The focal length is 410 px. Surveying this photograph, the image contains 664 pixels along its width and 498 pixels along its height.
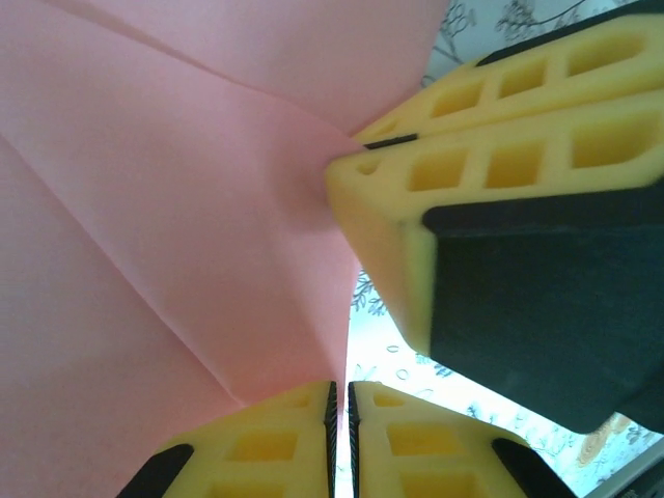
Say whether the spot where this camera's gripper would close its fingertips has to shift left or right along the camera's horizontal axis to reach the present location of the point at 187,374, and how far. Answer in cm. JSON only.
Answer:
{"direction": "left", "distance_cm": 3.4}

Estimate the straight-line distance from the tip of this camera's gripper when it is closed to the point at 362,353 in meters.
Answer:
0.02

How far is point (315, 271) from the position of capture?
0.10 metres

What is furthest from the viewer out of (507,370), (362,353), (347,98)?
(362,353)

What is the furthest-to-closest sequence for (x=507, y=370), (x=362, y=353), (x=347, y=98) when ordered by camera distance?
1. (x=362, y=353)
2. (x=347, y=98)
3. (x=507, y=370)

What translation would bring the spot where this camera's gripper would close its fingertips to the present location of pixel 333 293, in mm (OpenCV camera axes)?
(-2, -23, 9)

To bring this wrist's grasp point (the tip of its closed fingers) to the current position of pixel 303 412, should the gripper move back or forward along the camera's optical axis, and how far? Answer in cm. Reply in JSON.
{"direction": "back", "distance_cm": 2.0}

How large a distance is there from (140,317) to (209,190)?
29 mm

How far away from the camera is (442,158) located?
0.223 feet

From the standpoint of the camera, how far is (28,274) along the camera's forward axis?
0.224 feet

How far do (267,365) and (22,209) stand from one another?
59 millimetres

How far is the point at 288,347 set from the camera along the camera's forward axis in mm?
100

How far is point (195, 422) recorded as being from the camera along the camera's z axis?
9.3cm

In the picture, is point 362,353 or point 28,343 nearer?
point 28,343

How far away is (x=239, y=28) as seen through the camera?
73 millimetres

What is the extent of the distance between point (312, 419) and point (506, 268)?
0.139ft

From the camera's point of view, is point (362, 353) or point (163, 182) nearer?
point (163, 182)

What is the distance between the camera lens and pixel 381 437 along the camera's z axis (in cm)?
6.4

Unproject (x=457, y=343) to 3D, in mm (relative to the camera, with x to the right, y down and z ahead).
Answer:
(21, 16, 69)

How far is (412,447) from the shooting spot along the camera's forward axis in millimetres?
71

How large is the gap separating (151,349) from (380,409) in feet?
0.16

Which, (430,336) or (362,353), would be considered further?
(362,353)

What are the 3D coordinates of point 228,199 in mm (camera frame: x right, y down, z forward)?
(-21, -10, 81)

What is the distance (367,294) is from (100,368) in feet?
0.21

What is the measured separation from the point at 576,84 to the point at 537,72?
0.01m

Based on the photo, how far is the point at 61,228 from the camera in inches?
2.71

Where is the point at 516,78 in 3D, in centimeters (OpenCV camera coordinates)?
(3.4, -3.2, 7.4)
